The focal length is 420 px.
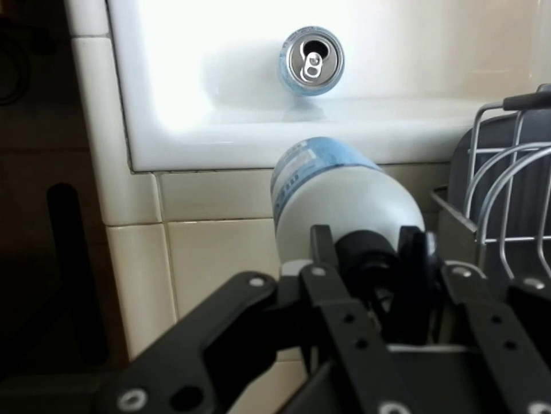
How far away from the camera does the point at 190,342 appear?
0.314 feet

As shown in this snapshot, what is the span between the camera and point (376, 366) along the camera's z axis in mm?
79

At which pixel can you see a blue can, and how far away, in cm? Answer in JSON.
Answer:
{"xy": [313, 60], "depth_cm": 40.3}

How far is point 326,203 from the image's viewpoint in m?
0.176

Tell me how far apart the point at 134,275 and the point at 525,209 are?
0.333 metres

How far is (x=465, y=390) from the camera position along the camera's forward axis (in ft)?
0.273

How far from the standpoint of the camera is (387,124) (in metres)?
0.351

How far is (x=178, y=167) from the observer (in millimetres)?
356

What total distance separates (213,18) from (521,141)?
0.356 meters

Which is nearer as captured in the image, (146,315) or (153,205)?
(153,205)

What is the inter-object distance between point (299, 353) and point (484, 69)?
1.339ft

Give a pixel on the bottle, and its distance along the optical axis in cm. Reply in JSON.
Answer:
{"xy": [347, 198], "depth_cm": 17.5}

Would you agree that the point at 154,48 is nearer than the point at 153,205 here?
Yes

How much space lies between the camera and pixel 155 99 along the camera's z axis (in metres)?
0.341

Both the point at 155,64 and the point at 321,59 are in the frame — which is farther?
the point at 321,59

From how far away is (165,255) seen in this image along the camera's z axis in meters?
0.384

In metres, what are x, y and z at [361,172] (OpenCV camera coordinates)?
(0.038, -0.015, 0.186)

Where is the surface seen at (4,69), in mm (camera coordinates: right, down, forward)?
(-750, -382, 1193)

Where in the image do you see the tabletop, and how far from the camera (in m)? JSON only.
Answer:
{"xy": [221, 247], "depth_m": 0.383}

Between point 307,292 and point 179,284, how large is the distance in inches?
11.77
